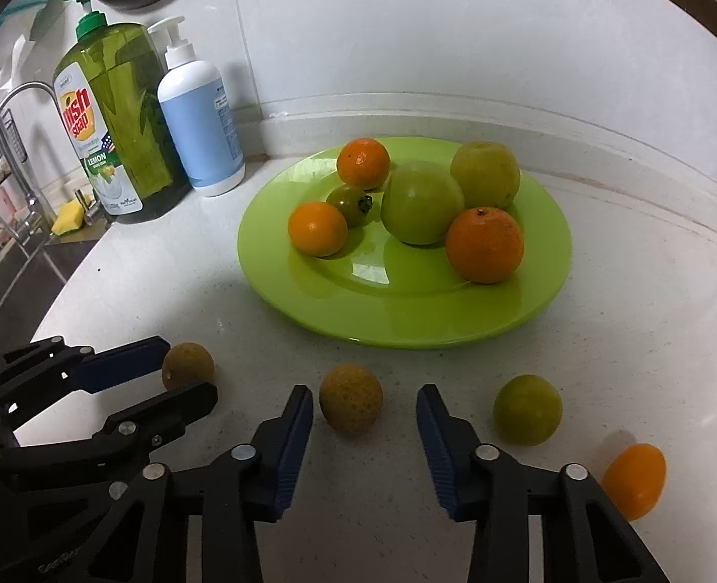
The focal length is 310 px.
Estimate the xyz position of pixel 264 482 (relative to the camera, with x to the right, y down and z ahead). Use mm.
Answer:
(-25, 49, 67)

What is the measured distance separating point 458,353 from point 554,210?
13.0cm

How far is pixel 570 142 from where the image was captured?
0.223m

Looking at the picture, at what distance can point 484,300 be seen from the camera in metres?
0.145

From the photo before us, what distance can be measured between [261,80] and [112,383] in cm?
30.2

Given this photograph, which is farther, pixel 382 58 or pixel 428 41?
pixel 382 58

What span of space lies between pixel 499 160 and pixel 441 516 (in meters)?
0.197

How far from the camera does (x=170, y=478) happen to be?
0.061 metres

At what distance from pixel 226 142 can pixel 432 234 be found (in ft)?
0.679

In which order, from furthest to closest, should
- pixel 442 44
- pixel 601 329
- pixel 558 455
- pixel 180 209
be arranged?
pixel 180 209, pixel 442 44, pixel 601 329, pixel 558 455

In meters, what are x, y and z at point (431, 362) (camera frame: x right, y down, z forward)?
(0.034, 0.033, 0.143)

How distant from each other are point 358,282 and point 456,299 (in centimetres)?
5.4

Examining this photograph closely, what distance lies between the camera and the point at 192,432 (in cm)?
12.7

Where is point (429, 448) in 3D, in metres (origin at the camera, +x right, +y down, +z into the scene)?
(0.023, 0.050, 0.090)

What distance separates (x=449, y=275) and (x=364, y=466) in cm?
10.8

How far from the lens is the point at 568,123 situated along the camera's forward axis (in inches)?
8.66

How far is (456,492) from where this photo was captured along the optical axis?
0.062 metres

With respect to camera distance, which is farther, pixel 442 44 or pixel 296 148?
pixel 296 148

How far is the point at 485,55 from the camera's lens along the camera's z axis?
0.659ft

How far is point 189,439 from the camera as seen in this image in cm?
12.4

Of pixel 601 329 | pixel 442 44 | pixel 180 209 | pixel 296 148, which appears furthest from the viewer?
pixel 296 148

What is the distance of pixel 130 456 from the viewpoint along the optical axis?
0.071 metres

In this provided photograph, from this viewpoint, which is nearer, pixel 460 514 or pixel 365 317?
pixel 460 514
